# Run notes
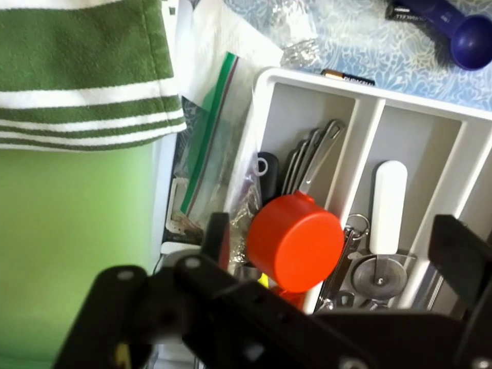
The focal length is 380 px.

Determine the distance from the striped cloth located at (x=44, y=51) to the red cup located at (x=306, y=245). It comes to 0.259 metres.
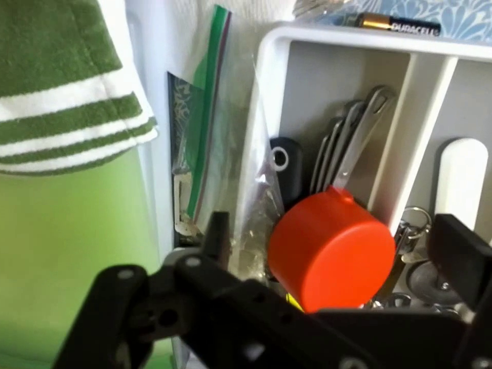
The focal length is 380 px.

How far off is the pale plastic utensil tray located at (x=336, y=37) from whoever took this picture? 0.220 metres from the camera.
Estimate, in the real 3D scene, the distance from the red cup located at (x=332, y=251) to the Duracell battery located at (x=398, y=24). 0.152 metres
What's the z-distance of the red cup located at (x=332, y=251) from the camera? Roughly 0.251 metres.
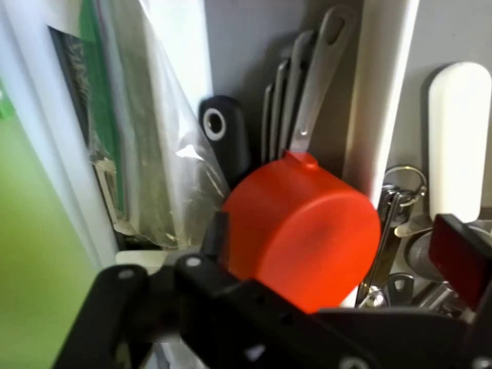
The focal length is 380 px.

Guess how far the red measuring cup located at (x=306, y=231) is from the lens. Roughly 0.187 metres from the viewpoint.
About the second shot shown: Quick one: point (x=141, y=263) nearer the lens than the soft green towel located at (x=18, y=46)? no
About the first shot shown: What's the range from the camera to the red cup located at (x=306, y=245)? Close to 0.345 metres.
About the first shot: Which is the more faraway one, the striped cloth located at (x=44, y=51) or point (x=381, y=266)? Point (x=381, y=266) is deeper.
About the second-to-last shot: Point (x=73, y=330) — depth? Depth: 0.088 metres.
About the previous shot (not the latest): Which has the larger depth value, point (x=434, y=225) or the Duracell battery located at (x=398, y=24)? My answer is the Duracell battery located at (x=398, y=24).
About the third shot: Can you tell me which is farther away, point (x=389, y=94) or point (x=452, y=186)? I'd go with point (x=452, y=186).
